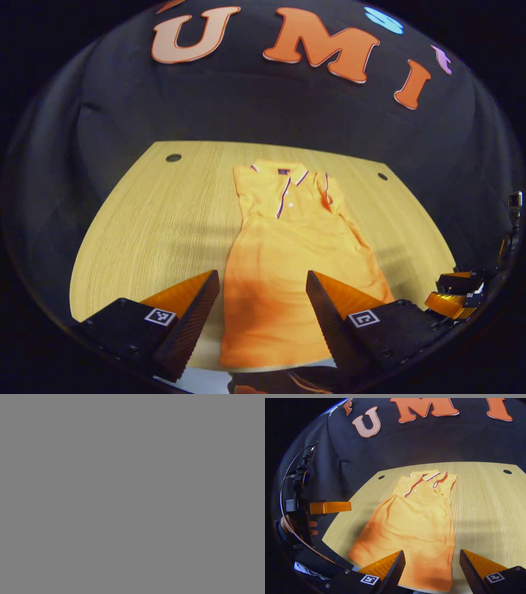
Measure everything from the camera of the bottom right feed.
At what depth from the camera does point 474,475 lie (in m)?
0.407

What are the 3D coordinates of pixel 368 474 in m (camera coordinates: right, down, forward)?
(-0.251, -0.221, 0.940)

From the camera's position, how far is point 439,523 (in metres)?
0.281

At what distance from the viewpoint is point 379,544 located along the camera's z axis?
0.998ft

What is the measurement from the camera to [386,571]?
85 mm

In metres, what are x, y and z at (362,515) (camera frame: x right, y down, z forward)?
(-0.162, 0.098, 0.494)

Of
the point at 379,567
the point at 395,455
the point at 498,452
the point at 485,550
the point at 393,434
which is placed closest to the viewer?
the point at 379,567

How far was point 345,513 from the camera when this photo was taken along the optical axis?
60.1cm

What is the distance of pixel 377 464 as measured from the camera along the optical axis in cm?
90.3

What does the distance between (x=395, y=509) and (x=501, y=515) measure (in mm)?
372

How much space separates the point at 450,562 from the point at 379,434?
0.869 meters

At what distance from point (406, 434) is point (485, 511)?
2.129ft

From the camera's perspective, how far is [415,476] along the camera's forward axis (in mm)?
580

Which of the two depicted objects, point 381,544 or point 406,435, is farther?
point 406,435

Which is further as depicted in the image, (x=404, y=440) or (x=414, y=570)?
(x=404, y=440)

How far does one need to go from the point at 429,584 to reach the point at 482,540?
17.9cm

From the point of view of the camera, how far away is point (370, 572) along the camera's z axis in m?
0.082

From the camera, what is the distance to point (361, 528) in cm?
41.6

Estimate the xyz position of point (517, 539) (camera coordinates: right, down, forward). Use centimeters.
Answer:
(28.9, 11.6, 11.1)

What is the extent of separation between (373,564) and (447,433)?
27.07 inches

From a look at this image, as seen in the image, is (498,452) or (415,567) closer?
(415,567)

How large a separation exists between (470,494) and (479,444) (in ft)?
1.326

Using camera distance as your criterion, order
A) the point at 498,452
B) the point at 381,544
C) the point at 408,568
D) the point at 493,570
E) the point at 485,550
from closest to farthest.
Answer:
the point at 493,570 → the point at 485,550 → the point at 408,568 → the point at 381,544 → the point at 498,452
